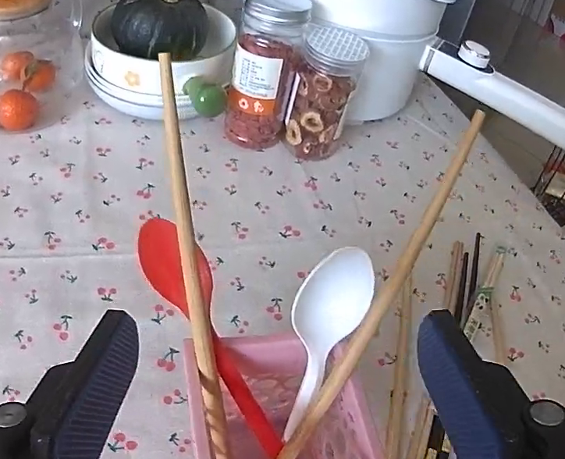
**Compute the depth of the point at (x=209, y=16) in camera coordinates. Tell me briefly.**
The point at (x=209, y=16) is at a depth of 47.5cm.

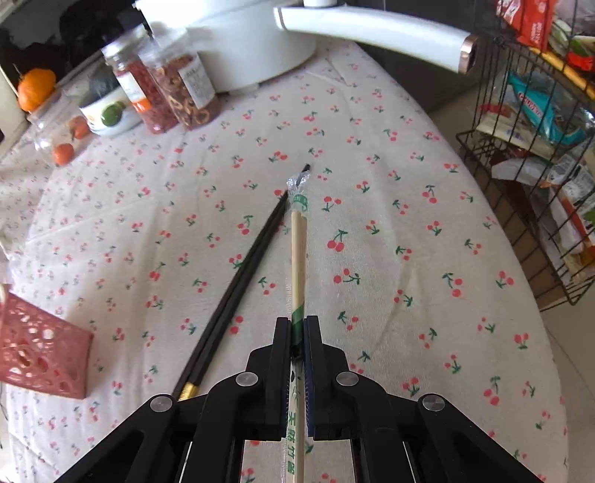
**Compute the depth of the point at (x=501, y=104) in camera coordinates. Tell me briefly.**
The point at (x=501, y=104) is at a depth of 27.8cm.

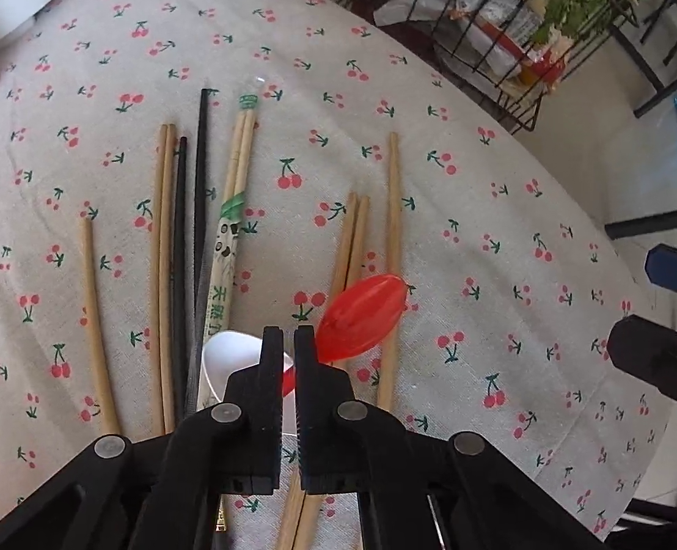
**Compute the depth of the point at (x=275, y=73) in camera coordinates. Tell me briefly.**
The point at (x=275, y=73) is at a depth of 19.8cm.

